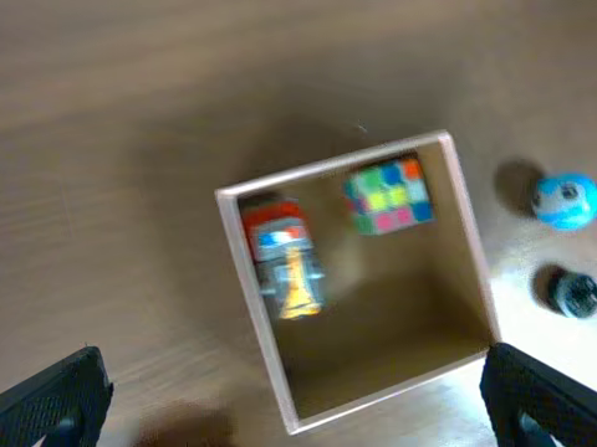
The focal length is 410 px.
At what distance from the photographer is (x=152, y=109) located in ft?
1.25

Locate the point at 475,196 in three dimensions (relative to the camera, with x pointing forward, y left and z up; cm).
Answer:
(43.8, -19.3, 2.9)

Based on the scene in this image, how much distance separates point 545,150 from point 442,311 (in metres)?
0.22

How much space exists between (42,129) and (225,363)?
27.2 centimetres

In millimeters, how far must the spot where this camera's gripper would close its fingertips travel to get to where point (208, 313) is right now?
306

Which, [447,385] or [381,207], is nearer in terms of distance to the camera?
[381,207]

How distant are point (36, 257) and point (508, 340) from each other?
0.48 m

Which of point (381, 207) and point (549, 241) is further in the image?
point (549, 241)

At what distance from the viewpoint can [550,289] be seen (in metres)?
0.45

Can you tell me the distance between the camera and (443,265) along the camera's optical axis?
0.40 m

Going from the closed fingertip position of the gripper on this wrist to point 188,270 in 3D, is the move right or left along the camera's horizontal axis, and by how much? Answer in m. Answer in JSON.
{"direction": "left", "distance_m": 0.103}

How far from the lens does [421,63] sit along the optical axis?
431mm

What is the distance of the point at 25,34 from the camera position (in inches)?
14.25

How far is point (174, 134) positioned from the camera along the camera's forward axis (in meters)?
0.38

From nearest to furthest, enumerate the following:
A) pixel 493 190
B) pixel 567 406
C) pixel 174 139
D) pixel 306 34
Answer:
1. pixel 567 406
2. pixel 174 139
3. pixel 306 34
4. pixel 493 190

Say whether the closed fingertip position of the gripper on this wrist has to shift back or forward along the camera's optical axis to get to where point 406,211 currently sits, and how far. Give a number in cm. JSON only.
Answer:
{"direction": "forward", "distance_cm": 26.7}

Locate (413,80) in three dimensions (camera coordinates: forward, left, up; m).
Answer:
(0.428, -0.122, 0.153)

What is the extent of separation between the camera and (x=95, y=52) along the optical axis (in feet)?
1.22

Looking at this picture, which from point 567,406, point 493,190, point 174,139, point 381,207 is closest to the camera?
point 567,406

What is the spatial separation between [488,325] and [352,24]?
323mm

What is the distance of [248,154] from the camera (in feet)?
1.29

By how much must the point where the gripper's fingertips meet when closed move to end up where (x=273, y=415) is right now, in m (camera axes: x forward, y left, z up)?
(0.298, 0.024, -0.154)

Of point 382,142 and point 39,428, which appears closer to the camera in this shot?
point 39,428

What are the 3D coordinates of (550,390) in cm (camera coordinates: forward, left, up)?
(7.1, -4.5, -3.0)

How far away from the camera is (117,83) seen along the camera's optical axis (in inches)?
14.76

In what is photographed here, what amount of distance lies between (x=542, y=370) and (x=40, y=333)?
40.0 cm

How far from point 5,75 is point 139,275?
214 millimetres
